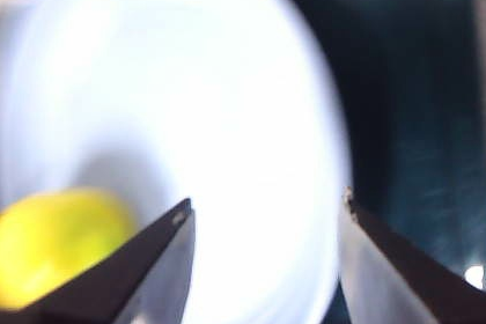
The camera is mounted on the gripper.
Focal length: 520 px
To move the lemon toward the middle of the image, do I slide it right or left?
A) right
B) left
A
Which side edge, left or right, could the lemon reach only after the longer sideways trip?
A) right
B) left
A
